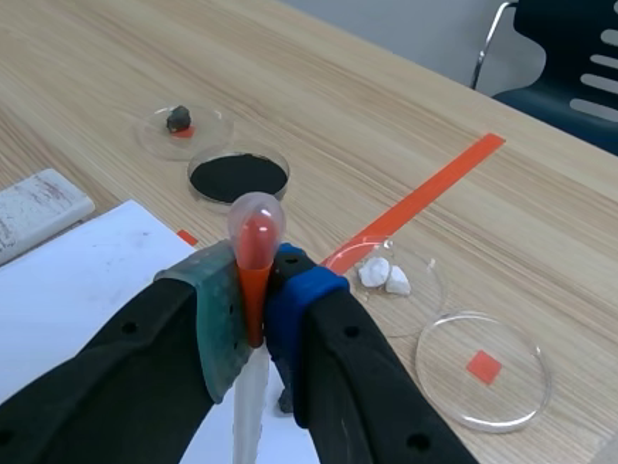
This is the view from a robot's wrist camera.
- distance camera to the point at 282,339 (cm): 11
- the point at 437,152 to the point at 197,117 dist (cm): 25
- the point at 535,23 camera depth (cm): 110
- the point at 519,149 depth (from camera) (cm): 57
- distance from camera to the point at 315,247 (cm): 45
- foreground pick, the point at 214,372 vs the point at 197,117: point at 214,372
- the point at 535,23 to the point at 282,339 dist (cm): 117
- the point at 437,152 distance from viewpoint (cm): 56
